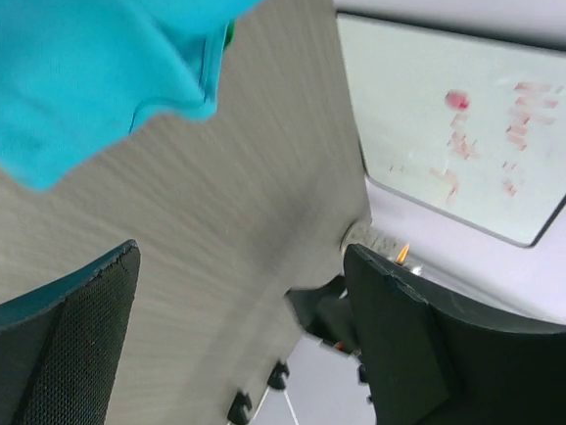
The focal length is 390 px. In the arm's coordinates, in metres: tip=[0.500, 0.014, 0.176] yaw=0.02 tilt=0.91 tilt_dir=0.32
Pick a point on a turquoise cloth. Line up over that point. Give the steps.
Turquoise cloth: at (62, 54)
Where the gripper would land: (53, 139)
Offset right in the picture ≈ 0.014 m
Offset up in the picture ≈ 0.047 m
Picture right, in the arm's axes = (cos(yaw), sin(yaw)) = (cos(0.02), sin(0.02)) = (1.000, 0.020)
Picture up, in the arm's axes = (-sin(yaw), cos(yaw)) = (-0.020, 1.000)
Move = offset right * picture right + offset up * picture up = 0.014 * (1.000, 0.020) + 0.047 * (-0.020, 1.000) = (0.013, 0.047) m
New position = tip + move = (0.500, 0.014) + (0.013, 0.047) = (0.513, 0.061) m
Length of the move = sqrt(0.013^2 + 0.047^2) = 0.049 m
Lined up to begin with (within 0.02 m)? 0.049 >= 0.02, so no
